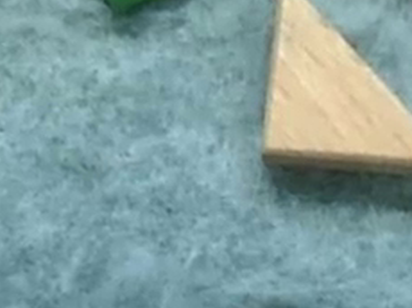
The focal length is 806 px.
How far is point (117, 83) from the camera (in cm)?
15.5
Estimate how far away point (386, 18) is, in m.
0.157
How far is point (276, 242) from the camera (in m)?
0.149
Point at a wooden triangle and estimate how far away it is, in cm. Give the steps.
Position in the image: (332, 106)
Opposite edges: (273, 163), (374, 71)
Span in pixels = sqrt((374 - 273)^2 + (163 - 71)^2) = 137 px
Physical span: about 2.5 cm
Depth = focal length * physical span / span in pixels = 806 * 2.5 / 137 = 14.7 cm
